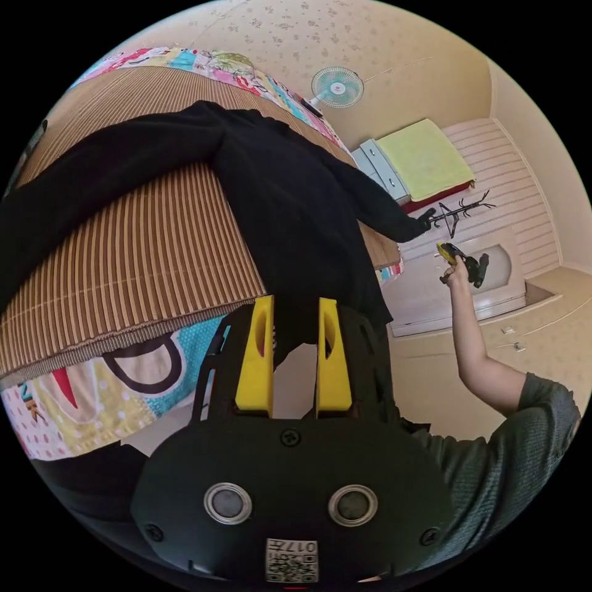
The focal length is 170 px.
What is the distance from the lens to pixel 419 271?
2382 millimetres

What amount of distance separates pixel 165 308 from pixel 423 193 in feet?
9.161

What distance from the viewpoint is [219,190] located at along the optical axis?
0.775ft

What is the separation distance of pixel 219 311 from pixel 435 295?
3.098 metres

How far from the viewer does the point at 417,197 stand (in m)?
1.753

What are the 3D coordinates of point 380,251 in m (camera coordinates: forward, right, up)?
(0.776, 0.397, 0.246)

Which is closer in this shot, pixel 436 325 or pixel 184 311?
pixel 184 311

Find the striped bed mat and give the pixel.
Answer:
[135, 247]

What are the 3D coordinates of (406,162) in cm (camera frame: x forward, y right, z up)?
(166.5, 150.1, 193.6)

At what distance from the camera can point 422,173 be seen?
1.606 m

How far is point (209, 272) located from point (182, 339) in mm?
92

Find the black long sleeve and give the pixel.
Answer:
[290, 203]

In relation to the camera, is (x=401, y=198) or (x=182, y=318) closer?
(x=182, y=318)

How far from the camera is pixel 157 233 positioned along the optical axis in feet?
0.526

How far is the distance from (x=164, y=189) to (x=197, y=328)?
0.200 meters

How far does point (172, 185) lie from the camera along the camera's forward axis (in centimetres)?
17.6

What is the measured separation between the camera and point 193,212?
19.8 centimetres

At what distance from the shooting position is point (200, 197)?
0.209 metres
